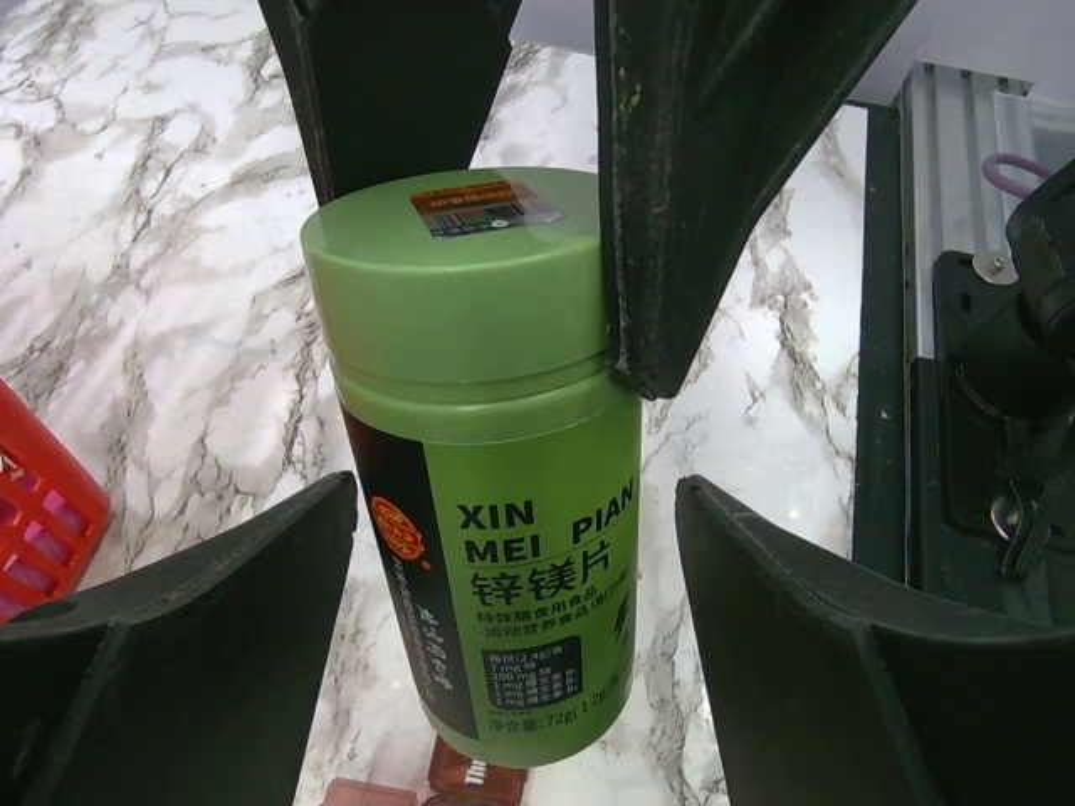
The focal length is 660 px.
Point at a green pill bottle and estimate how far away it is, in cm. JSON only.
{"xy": [494, 427], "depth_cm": 8.6}
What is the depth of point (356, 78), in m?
0.104
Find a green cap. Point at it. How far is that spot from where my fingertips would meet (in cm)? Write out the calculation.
Where the fingertips would meet: at (513, 494), depth ≈ 14.9 cm
Green cap: at (461, 276), depth ≈ 7.6 cm
Forward = object depth − fingertip depth = 7.6 − 14.9 = -7.3 cm
Right of the fingertips ≈ -0.3 cm
Down from the fingertips ≈ -3.4 cm
Total distance = √(forward² + right² + down²) = √((-7.3)² + (-0.3)² + (-3.4)²) = 8.1 cm
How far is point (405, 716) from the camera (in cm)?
29.8
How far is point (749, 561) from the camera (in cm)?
9.8
